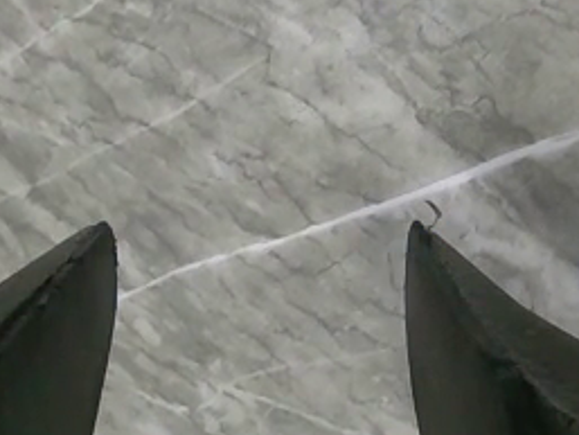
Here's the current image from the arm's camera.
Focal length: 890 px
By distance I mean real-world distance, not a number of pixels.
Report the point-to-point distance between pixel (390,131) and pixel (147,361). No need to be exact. Roughly 11 cm.
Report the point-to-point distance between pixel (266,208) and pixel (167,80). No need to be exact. Roughly 4 cm.
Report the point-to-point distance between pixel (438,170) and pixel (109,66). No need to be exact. Roughly 9 cm.
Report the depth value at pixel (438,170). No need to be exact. It's roughly 20 cm from the lens.
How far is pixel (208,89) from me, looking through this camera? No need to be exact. Close to 22 cm.
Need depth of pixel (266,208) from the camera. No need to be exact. Approximately 22 cm.
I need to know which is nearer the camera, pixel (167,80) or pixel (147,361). The nearer one is pixel (167,80).
